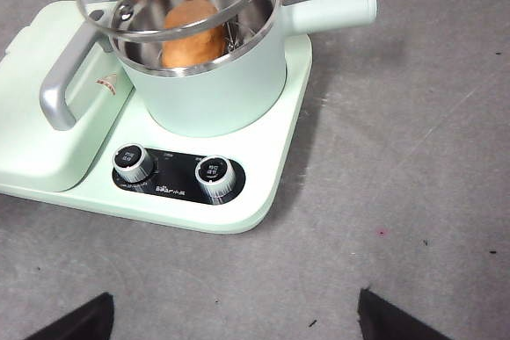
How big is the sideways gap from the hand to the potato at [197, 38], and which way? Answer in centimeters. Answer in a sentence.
The lateral shift required before the jaws line up with the potato at [197, 38] is 3.3 centimeters to the left.
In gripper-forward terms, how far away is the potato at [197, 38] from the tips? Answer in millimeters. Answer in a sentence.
Only counting the approach direction, the potato at [197, 38] is forward of the fingertip plane by 267 millimeters.
